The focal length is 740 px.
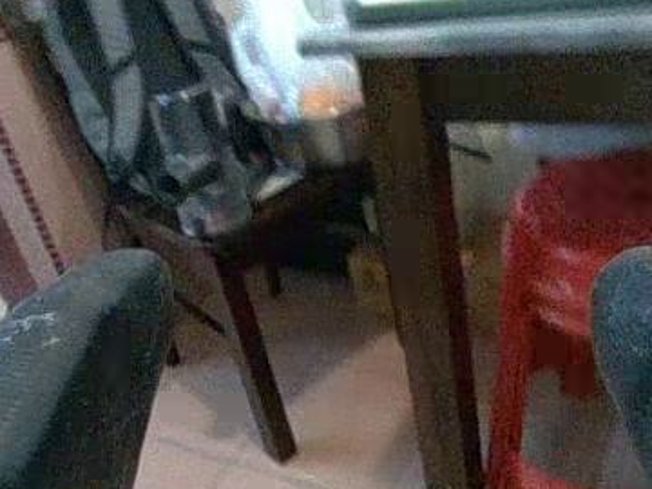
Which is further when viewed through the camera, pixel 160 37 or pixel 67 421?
pixel 160 37

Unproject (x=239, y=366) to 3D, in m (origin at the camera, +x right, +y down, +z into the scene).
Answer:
(-0.120, 0.171, 1.041)

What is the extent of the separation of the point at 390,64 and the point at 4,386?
62.4 centimetres

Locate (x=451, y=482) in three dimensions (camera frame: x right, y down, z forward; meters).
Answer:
(0.157, 0.296, 0.916)

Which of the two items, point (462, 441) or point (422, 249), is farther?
point (462, 441)

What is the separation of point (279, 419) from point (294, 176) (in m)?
0.354

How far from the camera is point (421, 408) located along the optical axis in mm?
873

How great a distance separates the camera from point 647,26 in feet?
1.739

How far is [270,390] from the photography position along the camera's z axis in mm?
1059

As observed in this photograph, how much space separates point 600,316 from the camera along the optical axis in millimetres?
99

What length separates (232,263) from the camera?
0.966 meters

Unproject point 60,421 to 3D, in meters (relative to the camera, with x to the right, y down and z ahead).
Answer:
(-0.023, 0.015, 0.065)

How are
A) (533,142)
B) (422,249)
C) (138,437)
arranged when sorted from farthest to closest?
1. (533,142)
2. (422,249)
3. (138,437)

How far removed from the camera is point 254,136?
108.5cm

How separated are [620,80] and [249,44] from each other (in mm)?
601

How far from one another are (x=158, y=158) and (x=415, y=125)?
0.501 m

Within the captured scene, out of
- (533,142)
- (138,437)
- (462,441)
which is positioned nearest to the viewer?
(138,437)

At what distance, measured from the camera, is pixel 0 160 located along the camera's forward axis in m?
1.168

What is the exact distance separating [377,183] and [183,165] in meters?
0.295

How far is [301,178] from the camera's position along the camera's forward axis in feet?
3.496

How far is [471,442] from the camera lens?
897 mm

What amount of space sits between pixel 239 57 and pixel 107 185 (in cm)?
29.6
